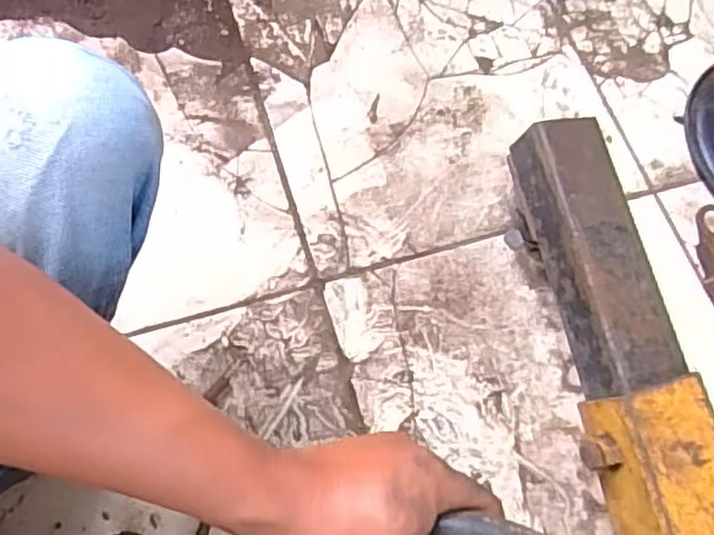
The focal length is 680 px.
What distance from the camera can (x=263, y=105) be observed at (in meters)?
0.755

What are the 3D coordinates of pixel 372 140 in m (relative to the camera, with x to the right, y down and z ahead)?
(0.015, -0.146, 0.765)

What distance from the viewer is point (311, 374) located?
693 millimetres

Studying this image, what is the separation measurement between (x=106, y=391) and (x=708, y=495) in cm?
45.7

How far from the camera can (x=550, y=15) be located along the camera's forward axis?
0.850 m

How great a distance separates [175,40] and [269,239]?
0.269 m

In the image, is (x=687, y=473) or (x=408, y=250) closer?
(x=687, y=473)

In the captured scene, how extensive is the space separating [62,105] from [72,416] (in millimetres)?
137

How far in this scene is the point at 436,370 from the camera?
0.717m

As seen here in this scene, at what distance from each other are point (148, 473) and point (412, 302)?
17.94 inches

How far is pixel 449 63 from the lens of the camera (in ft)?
2.657

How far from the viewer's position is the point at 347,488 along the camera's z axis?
1.106 ft

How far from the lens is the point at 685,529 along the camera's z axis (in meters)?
0.551

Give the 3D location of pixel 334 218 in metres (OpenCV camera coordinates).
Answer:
(-0.027, -0.056, 0.736)

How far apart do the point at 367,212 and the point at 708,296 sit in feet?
1.194

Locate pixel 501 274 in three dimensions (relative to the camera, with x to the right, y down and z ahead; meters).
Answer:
(0.146, 0.001, 0.752)

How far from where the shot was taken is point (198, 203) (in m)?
0.710

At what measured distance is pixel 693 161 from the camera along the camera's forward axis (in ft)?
2.700

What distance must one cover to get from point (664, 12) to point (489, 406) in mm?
547
